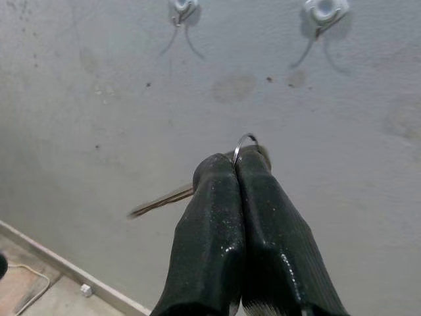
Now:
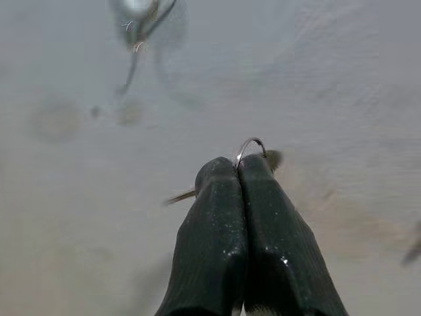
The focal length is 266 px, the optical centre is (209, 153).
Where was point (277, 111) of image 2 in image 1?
[392, 91]
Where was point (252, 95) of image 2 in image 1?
[379, 83]
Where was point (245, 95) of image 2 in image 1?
[374, 83]
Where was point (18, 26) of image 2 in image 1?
[223, 40]
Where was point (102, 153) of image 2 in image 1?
[264, 117]
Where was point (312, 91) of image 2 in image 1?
[415, 81]
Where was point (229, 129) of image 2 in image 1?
[360, 101]
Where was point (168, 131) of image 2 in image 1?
[318, 103]
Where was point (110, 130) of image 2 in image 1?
[274, 102]
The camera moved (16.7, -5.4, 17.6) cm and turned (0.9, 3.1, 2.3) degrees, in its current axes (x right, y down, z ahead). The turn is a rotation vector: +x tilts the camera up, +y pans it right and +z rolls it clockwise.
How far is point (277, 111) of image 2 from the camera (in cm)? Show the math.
Match in image 1: (392, 91)
Lens distortion: small
With the camera's turn undone = (392, 91) rotated by (-0.9, -3.1, -2.3) degrees = (369, 91)
Disparity in x = 369 - 277 = 92 px
Pixels from centre = 369 - 209 = 160 px
Depth = (focal length * move right - pixels from centre * move ahead) / disparity = (266 * 16.7 - 160 * 17.6) / 92 = (4442.2 - 2816) / 92 = 1626.2 / 92 = 17.7 cm
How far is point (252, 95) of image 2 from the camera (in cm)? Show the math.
Match in image 1: (379, 83)
Lens distortion: small
With the camera's turn undone = (379, 83) rotated by (-0.9, -3.1, -2.3) degrees = (356, 83)
Disparity in x = 356 - 252 = 104 px
Pixels from centre = 356 - 209 = 147 px
Depth = (focal length * move right - pixels from centre * move ahead) / disparity = (266 * 16.7 - 147 * 17.6) / 104 = (4442.2 - 2587.2) / 104 = 1855 / 104 = 17.8 cm
